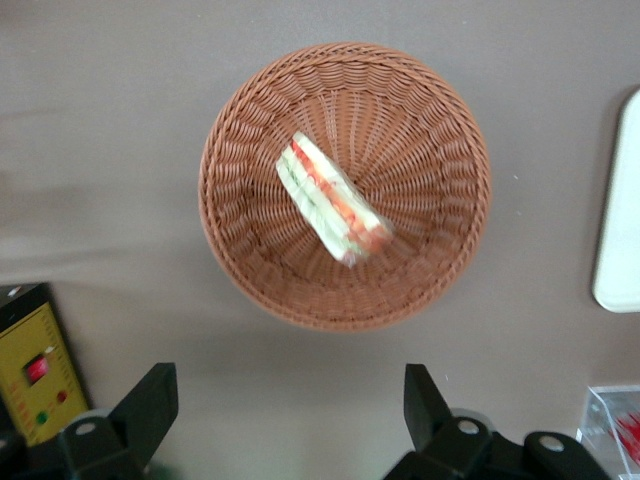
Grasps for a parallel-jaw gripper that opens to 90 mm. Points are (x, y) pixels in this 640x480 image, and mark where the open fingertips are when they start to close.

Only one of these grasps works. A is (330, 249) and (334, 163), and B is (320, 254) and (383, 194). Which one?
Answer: B

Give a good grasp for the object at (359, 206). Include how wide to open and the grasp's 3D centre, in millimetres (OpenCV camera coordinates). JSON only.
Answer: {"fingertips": [[322, 248], [373, 194]], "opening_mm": 67, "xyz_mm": [22, -20, 346]}

